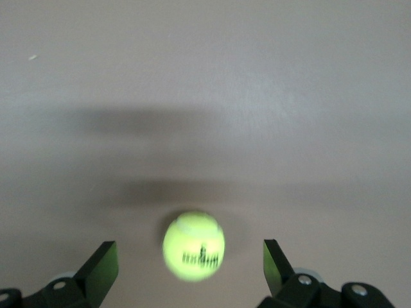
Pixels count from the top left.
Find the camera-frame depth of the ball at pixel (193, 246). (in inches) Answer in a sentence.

Looking through the camera, the ball at pixel (193, 246) is about 10 in away.

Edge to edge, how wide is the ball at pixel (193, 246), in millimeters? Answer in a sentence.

In reality, the ball at pixel (193, 246) is 68 mm wide.

